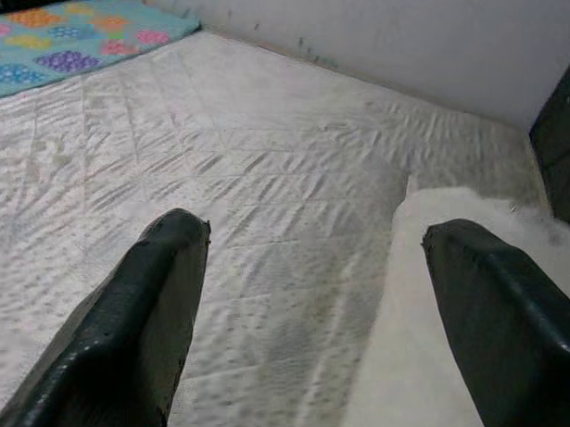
dist the pillow at [397, 364] to point [367, 154] - 613 mm.
less depth (the pillow at [397, 364] vs point [217, 85]) - The pillow at [397, 364].
point [176, 138] / point [166, 244] distance - 779 mm.
which nearer point [128, 66] or point [176, 138] - Point [176, 138].
farther-by point [328, 114] vs point [78, 120] - 228 mm.
distance from point [217, 85] to point [328, 114] - 321 mm.
